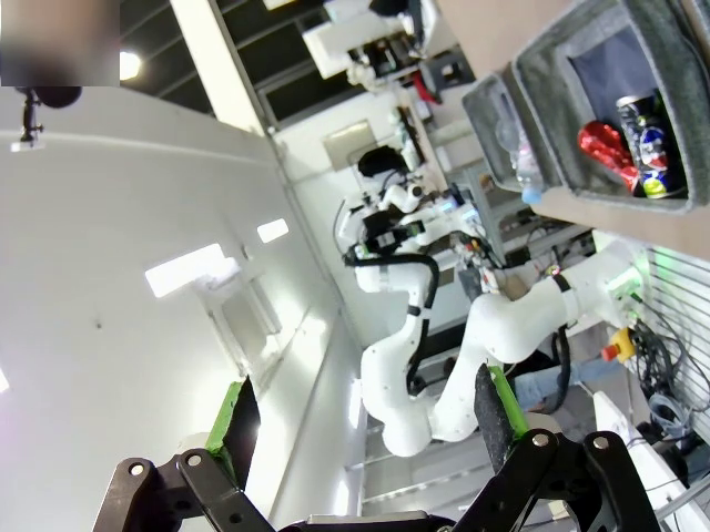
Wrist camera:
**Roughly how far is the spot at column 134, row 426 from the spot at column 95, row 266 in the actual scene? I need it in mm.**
approximately 891 millimeters

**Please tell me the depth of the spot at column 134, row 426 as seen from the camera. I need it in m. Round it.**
approximately 1.71 meters

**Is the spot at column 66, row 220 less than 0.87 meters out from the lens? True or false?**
false

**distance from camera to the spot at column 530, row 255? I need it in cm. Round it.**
approximately 224 centimeters

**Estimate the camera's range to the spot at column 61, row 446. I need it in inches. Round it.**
approximately 50 inches

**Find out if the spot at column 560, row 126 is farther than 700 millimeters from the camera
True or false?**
false

